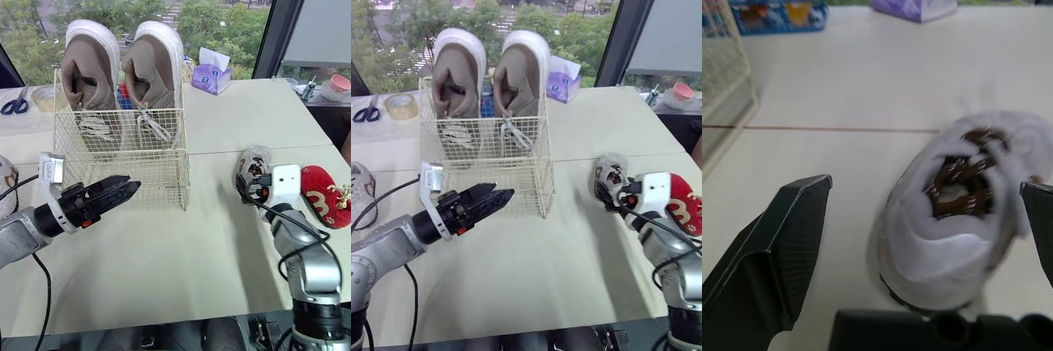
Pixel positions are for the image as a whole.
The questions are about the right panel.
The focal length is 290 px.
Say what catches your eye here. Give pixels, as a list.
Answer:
- pale worktop [840,95]

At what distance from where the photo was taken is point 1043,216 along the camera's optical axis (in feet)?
0.275

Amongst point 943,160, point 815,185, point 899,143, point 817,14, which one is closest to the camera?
point 815,185

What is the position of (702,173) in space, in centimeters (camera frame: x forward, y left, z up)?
(18.7, 11.2, 0.1)

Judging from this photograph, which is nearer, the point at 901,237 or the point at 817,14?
the point at 901,237

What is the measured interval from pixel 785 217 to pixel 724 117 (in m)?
0.191

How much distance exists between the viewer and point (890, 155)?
0.184m

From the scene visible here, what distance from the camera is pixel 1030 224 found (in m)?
0.094

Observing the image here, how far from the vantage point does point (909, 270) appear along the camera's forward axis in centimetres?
10.1

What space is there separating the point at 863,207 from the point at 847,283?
1.69 inches

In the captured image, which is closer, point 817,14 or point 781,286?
point 781,286

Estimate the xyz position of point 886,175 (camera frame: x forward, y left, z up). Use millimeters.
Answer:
(172, -5, 0)

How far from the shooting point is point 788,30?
0.376 metres

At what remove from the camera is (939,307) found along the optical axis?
4.06 inches

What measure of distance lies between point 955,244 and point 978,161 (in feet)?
0.133

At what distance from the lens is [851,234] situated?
0.143 meters

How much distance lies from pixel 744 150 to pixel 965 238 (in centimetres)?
16.5

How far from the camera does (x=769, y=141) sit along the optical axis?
8.09 inches
